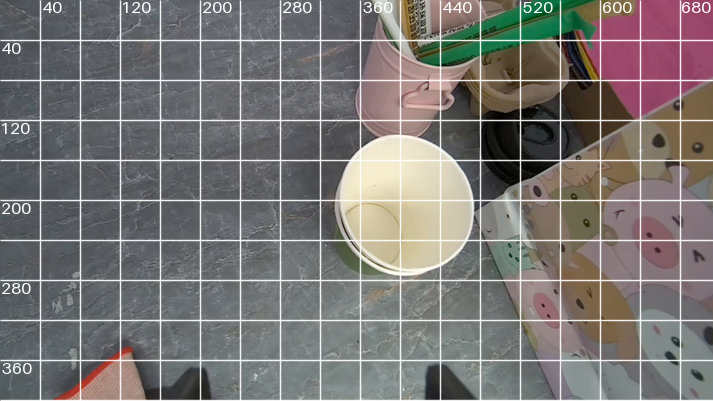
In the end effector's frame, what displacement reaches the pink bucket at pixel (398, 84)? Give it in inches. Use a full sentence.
In the tool frame, the pink bucket at pixel (398, 84) is offset from the fingertips by 3.1 inches right, 1.9 inches up and 9.4 inches forward.

